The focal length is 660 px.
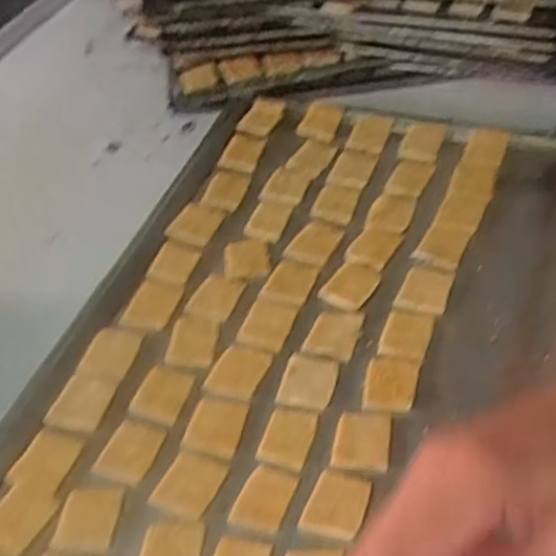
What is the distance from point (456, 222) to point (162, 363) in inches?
9.02

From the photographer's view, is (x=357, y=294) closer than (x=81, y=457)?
No

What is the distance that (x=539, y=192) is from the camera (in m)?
0.496

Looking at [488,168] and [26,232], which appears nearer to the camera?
[488,168]

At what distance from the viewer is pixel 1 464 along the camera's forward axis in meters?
0.409

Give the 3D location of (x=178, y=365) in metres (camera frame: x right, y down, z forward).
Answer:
(-0.062, 0.058, 0.438)

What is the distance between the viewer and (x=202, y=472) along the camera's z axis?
0.376 metres

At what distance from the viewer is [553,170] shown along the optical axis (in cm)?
51.0

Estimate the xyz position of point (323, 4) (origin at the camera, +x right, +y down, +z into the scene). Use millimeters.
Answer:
(48, -261, 688)

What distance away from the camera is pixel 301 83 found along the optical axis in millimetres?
704

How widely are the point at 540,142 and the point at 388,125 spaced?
12.6cm

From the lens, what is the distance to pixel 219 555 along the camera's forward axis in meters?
0.334

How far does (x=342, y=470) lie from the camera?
35.9 cm

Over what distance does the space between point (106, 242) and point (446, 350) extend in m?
0.289

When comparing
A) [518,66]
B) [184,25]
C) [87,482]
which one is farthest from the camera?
[184,25]

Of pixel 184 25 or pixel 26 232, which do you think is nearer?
pixel 26 232

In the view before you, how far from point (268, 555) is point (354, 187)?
11.99 inches

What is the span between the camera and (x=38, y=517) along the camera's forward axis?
374 millimetres

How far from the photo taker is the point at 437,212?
489 mm

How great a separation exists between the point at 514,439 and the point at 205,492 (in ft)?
0.652

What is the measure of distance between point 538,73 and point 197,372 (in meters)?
0.436

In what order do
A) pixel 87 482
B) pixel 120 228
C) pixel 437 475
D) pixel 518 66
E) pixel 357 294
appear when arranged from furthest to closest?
pixel 518 66
pixel 120 228
pixel 357 294
pixel 87 482
pixel 437 475

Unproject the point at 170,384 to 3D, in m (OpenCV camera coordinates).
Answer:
(-0.066, 0.069, 0.428)
